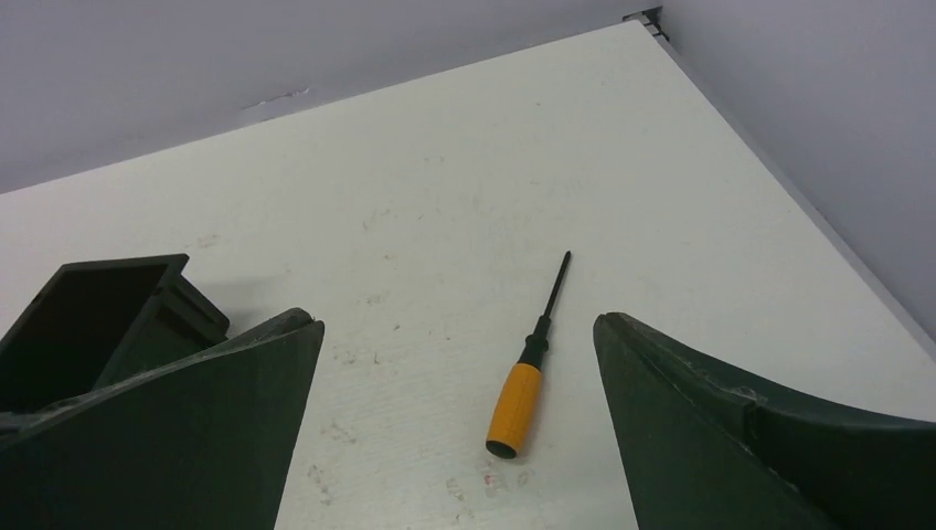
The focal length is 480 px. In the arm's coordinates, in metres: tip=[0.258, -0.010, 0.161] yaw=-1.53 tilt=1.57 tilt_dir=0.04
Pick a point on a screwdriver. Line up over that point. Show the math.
Screwdriver: pixel (535, 351)
Going straight down, the gripper lands at: (523, 476)
Offset right in the picture: about 0.015 m
Offset up in the picture: about 0.072 m
Picture right, in the arm's axes = (cos(yaw), sin(yaw)) = (cos(-1.53), sin(-1.53)) = (0.041, -0.999)
Picture up, in the arm's axes = (-sin(yaw), cos(yaw)) = (0.999, 0.041)
Move = offset right * picture right + offset up * picture up = 0.015 * (0.041, -0.999) + 0.072 * (0.999, 0.041) = (0.073, -0.012) m
Target = tip + move = (0.258, -0.010) + (0.073, -0.012) = (0.331, -0.022) m
Distance to move = sqrt(0.073^2 + (-0.012)^2) = 0.074 m
Already lined up (within 0.02 m)? 0.074 >= 0.02, so no
